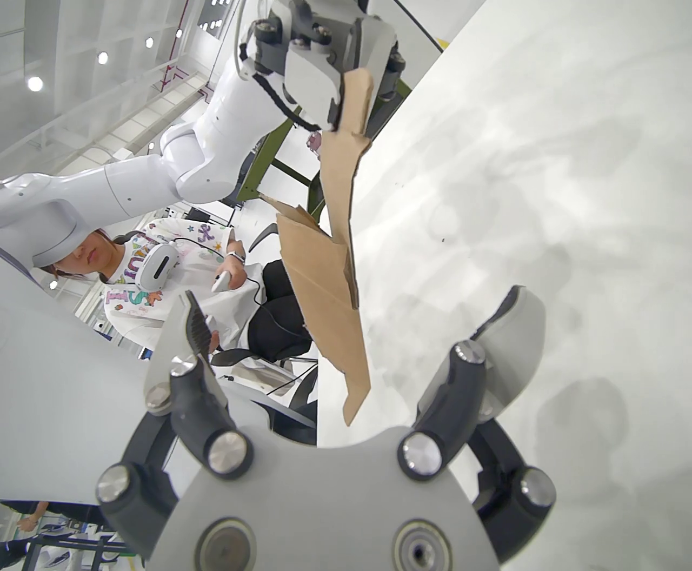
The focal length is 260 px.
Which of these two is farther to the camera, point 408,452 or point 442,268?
point 442,268

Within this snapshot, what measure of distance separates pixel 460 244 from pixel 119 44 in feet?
21.24

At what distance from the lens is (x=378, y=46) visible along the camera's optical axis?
12.7cm

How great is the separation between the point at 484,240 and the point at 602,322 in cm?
11.9

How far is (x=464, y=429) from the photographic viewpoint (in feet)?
0.20

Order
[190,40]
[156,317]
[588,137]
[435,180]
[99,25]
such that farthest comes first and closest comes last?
[190,40]
[99,25]
[156,317]
[435,180]
[588,137]

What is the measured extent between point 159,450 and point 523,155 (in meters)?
0.33

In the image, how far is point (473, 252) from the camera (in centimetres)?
25.7

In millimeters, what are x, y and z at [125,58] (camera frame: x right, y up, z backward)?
(-3832, 3775, -4211)

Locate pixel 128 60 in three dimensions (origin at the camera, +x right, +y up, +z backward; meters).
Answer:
(-3.844, 3.795, -4.292)

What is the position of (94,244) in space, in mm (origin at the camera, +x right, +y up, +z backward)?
(-666, 70, -664)

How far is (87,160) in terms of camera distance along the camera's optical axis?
4.20 m

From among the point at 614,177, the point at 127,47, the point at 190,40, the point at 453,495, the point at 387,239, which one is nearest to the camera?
the point at 453,495

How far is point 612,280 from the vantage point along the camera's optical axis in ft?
0.51

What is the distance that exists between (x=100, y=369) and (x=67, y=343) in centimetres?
5.3

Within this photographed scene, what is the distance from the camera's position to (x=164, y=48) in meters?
4.83

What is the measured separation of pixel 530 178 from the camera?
228mm

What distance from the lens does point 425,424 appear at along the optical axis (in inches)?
2.43

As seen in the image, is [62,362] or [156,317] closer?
[62,362]

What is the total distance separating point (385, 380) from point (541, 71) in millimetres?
377

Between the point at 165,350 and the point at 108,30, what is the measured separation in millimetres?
6220

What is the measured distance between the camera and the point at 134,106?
15.639 ft
